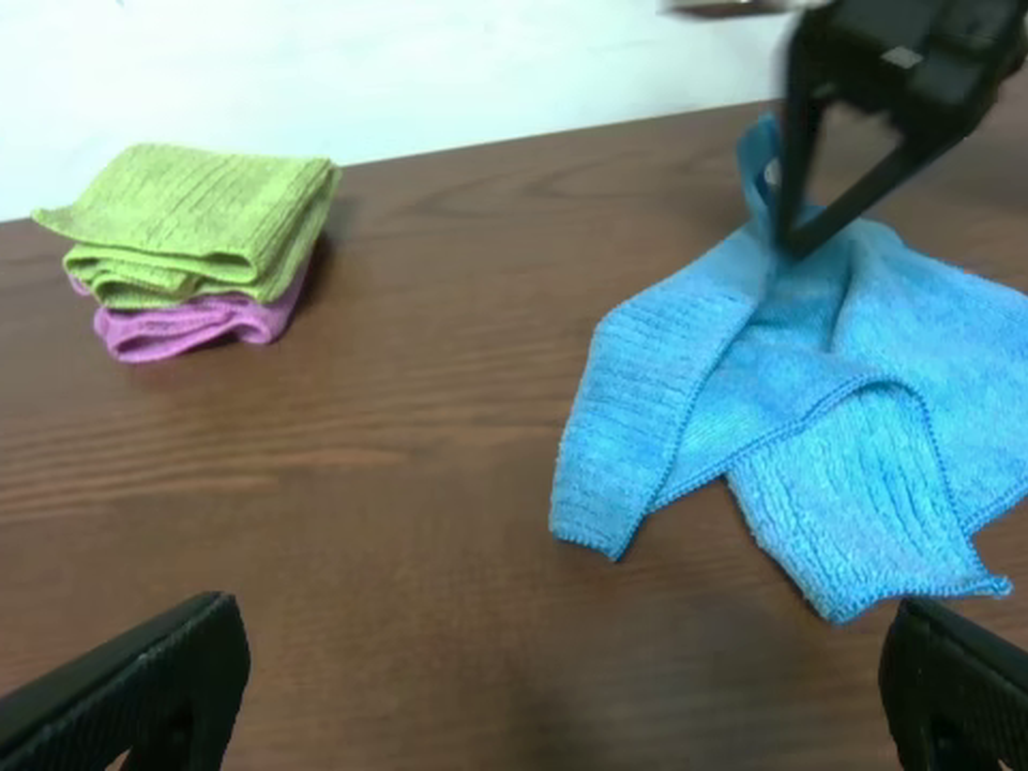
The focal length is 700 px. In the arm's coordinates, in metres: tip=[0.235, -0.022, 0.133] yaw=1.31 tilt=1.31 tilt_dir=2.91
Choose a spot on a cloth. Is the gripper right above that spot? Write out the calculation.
Cloth: pixel (849, 378)
Spot straight below the gripper: below the picture
Error right in the picture ~ 0.112 m
Error up in the picture ~ 0.173 m
Picture right, in the arm's axes = (cos(yaw), sin(yaw)) = (cos(1.31), sin(1.31)) = (0.258, 0.966)
Picture up, in the arm's axes = (-sin(yaw), cos(yaw)) = (-0.966, 0.258)
Move = error right * picture right + error up * picture up = 0.112 * (0.258, 0.966) + 0.173 * (-0.966, 0.258) = (-0.138, 0.153) m
New position = tip + move = (0.235, -0.022) + (-0.138, 0.153) = (0.097, 0.131) m
Distance to move = sqrt((-0.138)**2 + 0.153**2) = 0.206 m
Lined up (within 0.02 m)? 0.206 >= 0.02, so no
